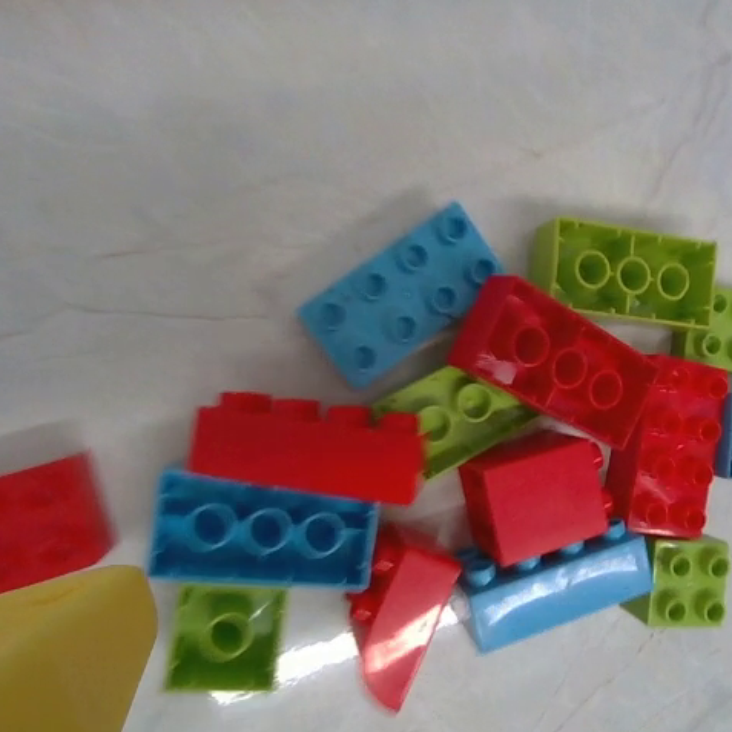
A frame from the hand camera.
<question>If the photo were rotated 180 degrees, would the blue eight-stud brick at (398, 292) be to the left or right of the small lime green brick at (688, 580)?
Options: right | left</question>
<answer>right</answer>
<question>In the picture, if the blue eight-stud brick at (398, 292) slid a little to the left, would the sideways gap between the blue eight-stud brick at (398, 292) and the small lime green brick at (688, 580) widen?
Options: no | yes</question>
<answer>yes</answer>
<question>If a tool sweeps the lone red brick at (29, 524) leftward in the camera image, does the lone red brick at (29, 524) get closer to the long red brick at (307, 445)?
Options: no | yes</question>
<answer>no</answer>
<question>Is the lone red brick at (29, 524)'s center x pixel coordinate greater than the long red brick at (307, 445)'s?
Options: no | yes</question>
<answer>no</answer>
